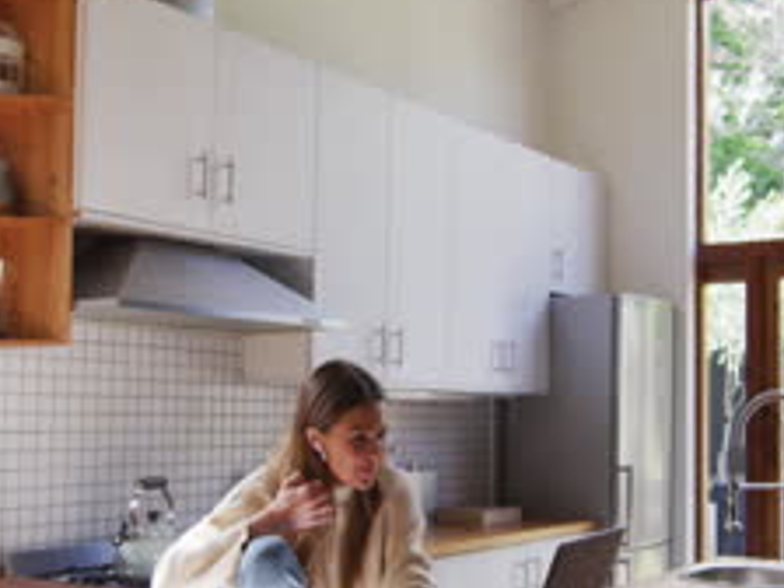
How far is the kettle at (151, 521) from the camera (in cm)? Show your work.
Edges: (166, 477), (128, 578)
True span: about 31.2 cm
Span in the image = sqrt((166 - 128)^2 + (578 - 477)^2) = 108 px
Focal length: about 1200 px
Depth = focal length * true span / span in the image = 1200 * 31.2 / 108 = 346.7 cm
